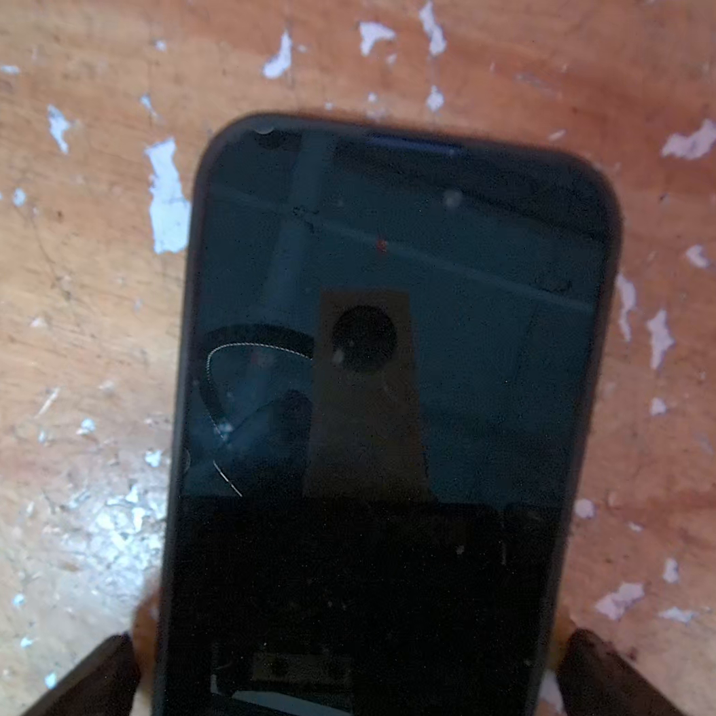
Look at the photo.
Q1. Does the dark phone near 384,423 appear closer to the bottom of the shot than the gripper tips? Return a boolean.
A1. False

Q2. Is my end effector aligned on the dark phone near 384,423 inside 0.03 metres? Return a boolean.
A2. False

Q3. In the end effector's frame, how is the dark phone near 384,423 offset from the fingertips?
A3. Right: 0.008 metres, up: 0.043 metres, forward: 0.015 metres

